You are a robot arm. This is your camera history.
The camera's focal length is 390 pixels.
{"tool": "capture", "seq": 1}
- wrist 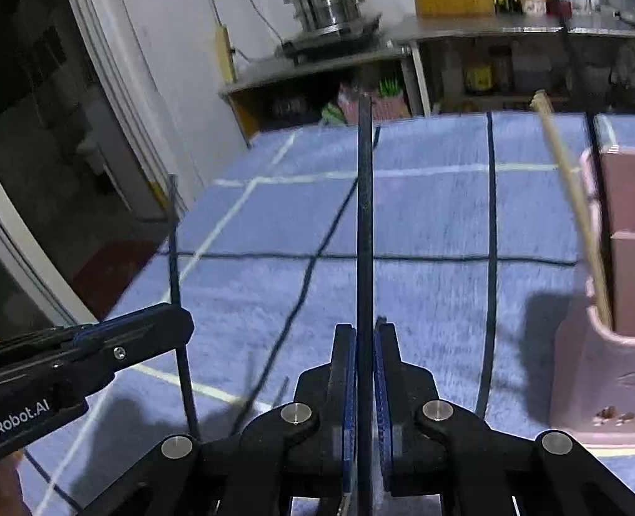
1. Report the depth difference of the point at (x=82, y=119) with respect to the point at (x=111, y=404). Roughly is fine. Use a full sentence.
Relative to the point at (x=111, y=404), the point at (x=82, y=119) is further back by 234 centimeters.
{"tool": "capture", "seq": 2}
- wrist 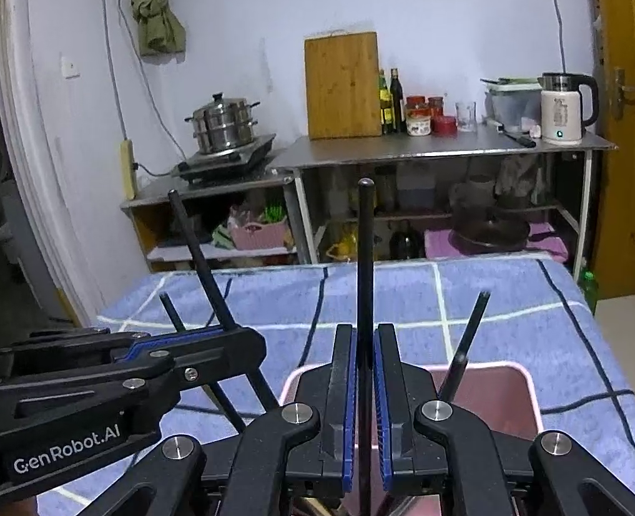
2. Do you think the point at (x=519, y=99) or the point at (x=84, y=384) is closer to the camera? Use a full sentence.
Comparing the point at (x=519, y=99) with the point at (x=84, y=384), the nearer to the camera is the point at (x=84, y=384).
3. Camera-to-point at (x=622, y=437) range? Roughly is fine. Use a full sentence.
The point at (x=622, y=437) sits 23 centimeters from the camera.
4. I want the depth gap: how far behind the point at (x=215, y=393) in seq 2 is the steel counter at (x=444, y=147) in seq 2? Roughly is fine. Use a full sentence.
The range offset of the steel counter at (x=444, y=147) in seq 2 beyond the point at (x=215, y=393) in seq 2 is 99 centimeters.
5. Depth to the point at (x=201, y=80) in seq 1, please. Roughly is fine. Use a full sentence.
The camera is separated from the point at (x=201, y=80) in seq 1 by 125 centimeters.
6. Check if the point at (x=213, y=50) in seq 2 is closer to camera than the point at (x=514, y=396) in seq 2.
no
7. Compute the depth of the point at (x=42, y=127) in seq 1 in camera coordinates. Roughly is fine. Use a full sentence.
The estimated depth of the point at (x=42, y=127) in seq 1 from the camera is 257 centimeters.
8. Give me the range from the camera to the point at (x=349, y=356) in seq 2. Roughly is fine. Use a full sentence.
The estimated depth of the point at (x=349, y=356) in seq 2 from the camera is 10 centimeters.
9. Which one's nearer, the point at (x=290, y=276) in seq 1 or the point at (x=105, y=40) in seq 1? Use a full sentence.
Of the point at (x=290, y=276) in seq 1 and the point at (x=105, y=40) in seq 1, the shallower in depth is the point at (x=290, y=276) in seq 1.
